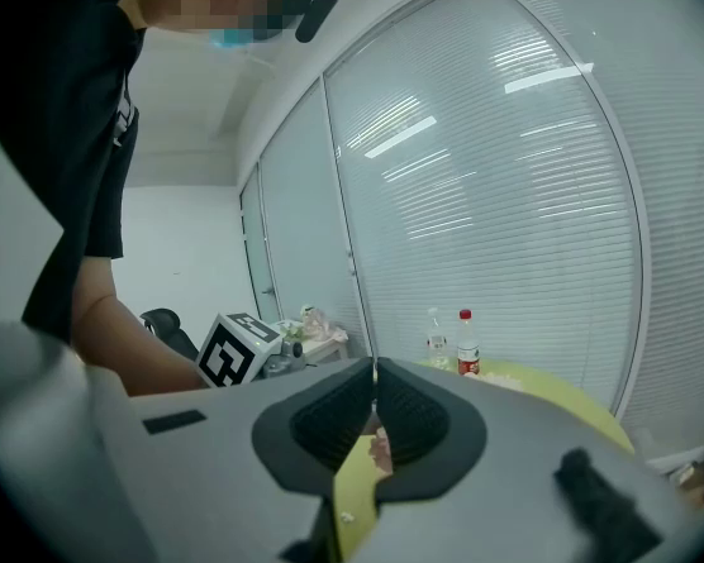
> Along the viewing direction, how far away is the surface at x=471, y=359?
around 46 centimetres
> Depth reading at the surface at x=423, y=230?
around 67 centimetres
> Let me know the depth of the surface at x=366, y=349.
around 102 centimetres
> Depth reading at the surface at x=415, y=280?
around 74 centimetres
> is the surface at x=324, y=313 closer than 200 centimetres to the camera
yes
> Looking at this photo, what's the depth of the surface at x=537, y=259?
around 42 centimetres
